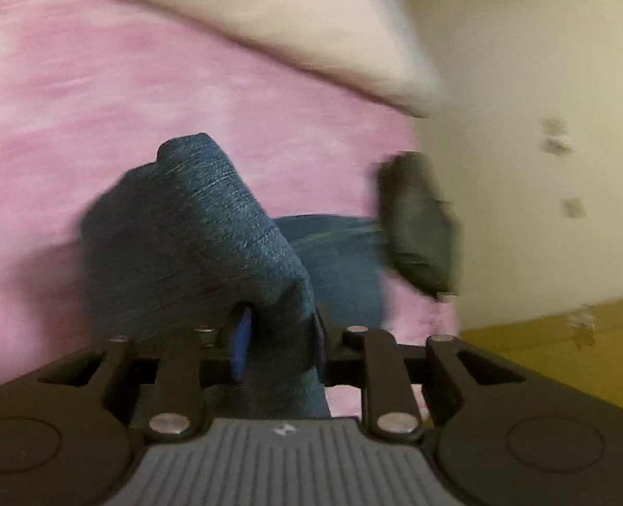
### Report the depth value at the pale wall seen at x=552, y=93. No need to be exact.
135 cm

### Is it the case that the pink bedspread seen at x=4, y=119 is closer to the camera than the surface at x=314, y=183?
Yes

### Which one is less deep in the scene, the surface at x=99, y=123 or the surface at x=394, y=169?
The surface at x=99, y=123

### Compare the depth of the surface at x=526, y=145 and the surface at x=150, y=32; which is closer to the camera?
The surface at x=150, y=32

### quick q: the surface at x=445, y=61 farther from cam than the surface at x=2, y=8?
Yes

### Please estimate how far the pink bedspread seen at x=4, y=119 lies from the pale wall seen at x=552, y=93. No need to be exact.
183 cm

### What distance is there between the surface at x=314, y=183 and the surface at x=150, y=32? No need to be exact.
34 cm

